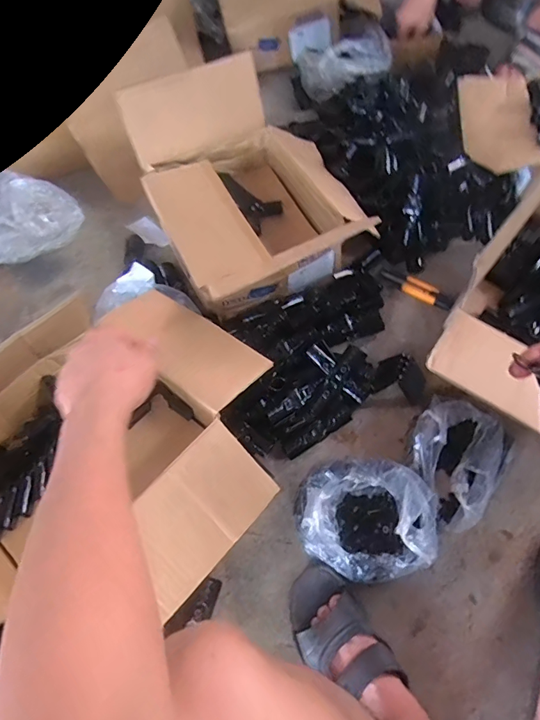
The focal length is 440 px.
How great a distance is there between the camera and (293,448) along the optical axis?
2.405ft

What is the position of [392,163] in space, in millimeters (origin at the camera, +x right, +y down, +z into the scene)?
(254, -408, 918)

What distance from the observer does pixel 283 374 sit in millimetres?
780

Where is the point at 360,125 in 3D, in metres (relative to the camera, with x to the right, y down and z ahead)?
(0.198, -0.513, 0.966)

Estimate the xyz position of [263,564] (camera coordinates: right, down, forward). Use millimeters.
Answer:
(-10, 315, 683)

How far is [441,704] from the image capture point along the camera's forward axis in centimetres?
60.4

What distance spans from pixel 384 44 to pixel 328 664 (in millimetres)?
1351

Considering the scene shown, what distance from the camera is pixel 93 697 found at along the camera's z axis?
191 mm

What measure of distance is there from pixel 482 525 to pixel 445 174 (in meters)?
0.642

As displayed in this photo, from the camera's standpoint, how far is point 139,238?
3.109ft

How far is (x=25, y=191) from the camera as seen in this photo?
0.915 meters

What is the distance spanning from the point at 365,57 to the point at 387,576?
1148 millimetres

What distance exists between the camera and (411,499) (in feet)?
2.117

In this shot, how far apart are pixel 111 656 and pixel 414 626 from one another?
0.571m

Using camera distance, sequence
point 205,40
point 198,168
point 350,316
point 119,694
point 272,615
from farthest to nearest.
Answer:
point 205,40 > point 198,168 > point 350,316 > point 272,615 > point 119,694

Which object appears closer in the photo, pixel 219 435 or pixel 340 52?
pixel 219 435

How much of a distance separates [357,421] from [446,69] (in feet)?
3.006

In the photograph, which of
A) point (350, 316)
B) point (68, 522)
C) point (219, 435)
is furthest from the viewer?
point (350, 316)

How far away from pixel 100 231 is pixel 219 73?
42.4 centimetres

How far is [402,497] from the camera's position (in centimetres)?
65.2

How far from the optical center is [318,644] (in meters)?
0.605

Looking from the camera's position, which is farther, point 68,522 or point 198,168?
point 198,168

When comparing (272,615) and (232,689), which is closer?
(232,689)
